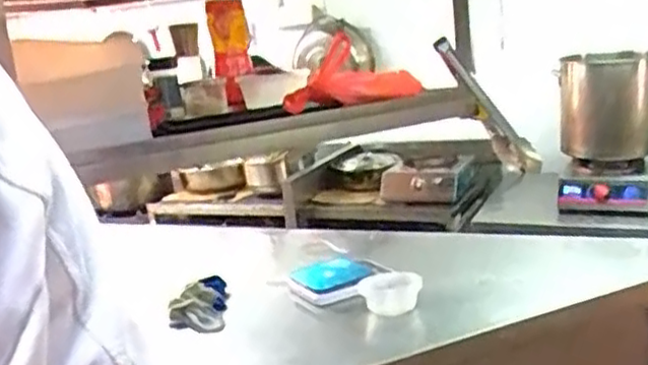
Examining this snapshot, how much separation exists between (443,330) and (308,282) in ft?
1.09

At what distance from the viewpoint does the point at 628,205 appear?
8.296 ft

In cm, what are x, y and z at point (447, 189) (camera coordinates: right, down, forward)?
(46.0, 2.7, 263.5)

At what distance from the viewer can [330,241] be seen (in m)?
2.32

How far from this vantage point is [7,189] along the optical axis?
0.674 feet

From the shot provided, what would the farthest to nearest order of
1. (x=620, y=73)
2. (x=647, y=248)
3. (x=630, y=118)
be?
(x=630, y=118), (x=620, y=73), (x=647, y=248)

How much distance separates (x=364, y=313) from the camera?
134.7 centimetres

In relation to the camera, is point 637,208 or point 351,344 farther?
point 637,208

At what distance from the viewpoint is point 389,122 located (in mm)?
1220

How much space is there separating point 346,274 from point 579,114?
4.927 feet

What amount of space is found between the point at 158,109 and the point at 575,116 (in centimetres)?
179.9

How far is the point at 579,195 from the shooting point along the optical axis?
99.43 inches

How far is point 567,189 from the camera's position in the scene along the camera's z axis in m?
2.54

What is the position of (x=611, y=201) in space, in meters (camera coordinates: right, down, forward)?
(1.021, 0.068, 2.498)

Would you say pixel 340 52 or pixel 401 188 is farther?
pixel 401 188

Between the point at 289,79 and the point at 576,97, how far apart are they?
1.56m

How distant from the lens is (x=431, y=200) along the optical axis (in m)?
2.68

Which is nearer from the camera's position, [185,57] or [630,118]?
[185,57]

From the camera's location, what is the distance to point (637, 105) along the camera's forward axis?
236.3 cm

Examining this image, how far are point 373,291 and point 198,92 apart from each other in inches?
19.44

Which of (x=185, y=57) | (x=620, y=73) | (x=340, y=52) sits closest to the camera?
(x=340, y=52)

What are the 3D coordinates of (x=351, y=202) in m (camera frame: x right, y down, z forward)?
(0.116, 0.085, 2.942)

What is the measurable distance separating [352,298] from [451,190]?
4.341 ft
